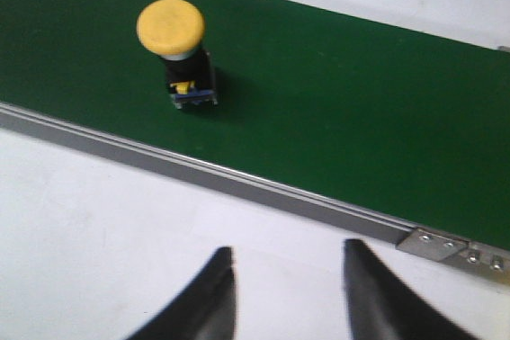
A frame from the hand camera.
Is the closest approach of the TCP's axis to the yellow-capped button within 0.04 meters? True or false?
False.
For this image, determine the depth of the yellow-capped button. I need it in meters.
0.24 meters.
